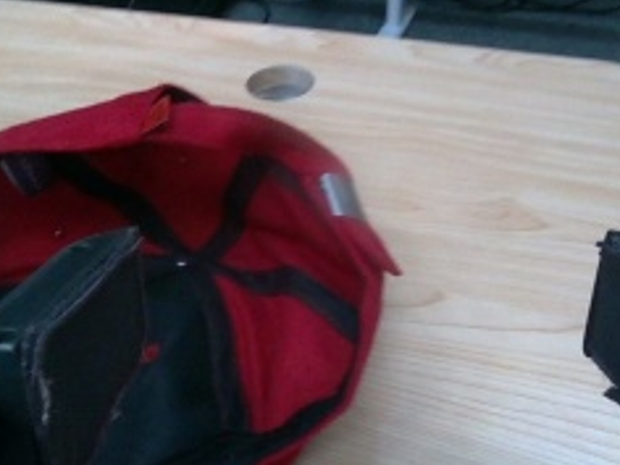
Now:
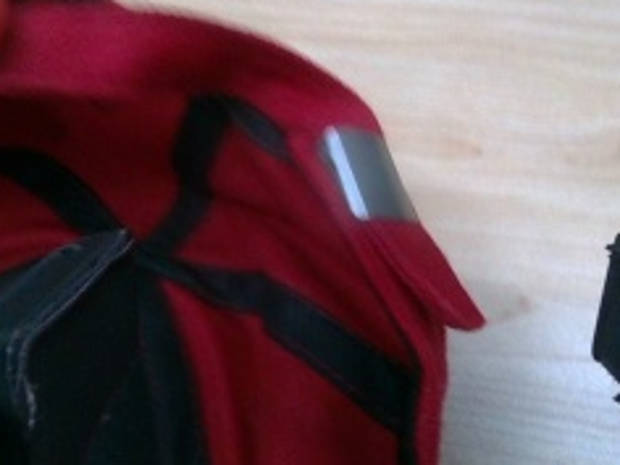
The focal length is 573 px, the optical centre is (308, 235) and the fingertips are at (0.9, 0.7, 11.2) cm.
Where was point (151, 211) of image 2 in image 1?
[202, 233]
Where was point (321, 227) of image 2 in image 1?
[318, 231]
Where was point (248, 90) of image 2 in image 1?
[277, 152]
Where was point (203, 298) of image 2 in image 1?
[237, 283]
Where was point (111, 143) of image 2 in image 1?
[187, 185]
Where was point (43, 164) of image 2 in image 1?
[140, 197]
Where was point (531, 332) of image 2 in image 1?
[443, 311]
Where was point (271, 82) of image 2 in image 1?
[291, 147]
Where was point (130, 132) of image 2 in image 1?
[200, 178]
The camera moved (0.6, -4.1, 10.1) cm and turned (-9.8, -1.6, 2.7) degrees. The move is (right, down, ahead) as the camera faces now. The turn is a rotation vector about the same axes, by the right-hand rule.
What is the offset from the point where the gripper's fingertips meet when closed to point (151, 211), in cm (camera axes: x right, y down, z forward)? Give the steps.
Match in image 1: (202, 233)
Lens distortion: small
Without the rotation = (202, 233) rotated by (9.8, 1.6, -2.7) degrees = (215, 139)
Disparity in y = 139 - 211 = -72 px
Pixels from centre = 139 - 235 = -96 px
Depth = (focal length · move down - pixels from centre · move ahead) / disparity = (573 · (-4.1) - (-96) · 10.1) / (-72) = (-2349.3 - (-969.6)) / (-72) = -1379.7 / (-72) = 19.2 cm
Right of the camera = (x - centre x) · depth / focal length = (151 - 308) · 19.2 / 573 = -5.3 cm
Down from the camera = (y - centre y) · depth / focal length = (211 - 235) · 19.2 / 573 = -0.8 cm
Offset = (right, down, depth) - fingertips = (-5.3, -0.8, 19.2) - (0.9, 0.7, 11.2) = (-6.2, -1.5, 8.0) cm
Between the fingers? no
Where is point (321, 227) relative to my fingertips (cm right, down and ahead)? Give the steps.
Match in image 1: (318, 231)
Lens distortion: small
Without the rotation = (318, 231) rotated by (9.8, 1.6, -2.7) degrees = (332, 131)
Disparity in y = 131 - 227 = -96 px
Pixels from centre = 131 - 235 = -104 px
Depth = (focal length · move down - pixels from centre · move ahead) / disparity = (573 · (-4.1) - (-104) · 10.1) / (-96) = (-2349.3 - (-1050.4)) / (-96) = -1298.9 / (-96) = 13.5 cm
Right of the camera = (x - centre x) · depth / focal length = (321 - 308) · 13.5 / 573 = 0.3 cm
Down from the camera = (y - centre y) · depth / focal length = (227 - 235) · 13.5 / 573 = -0.2 cm
Offset = (right, down, depth) - fingertips = (0.3, -0.2, 13.5) - (0.9, 0.7, 11.2) = (-0.6, -0.9, 2.3) cm
Between the fingers? no
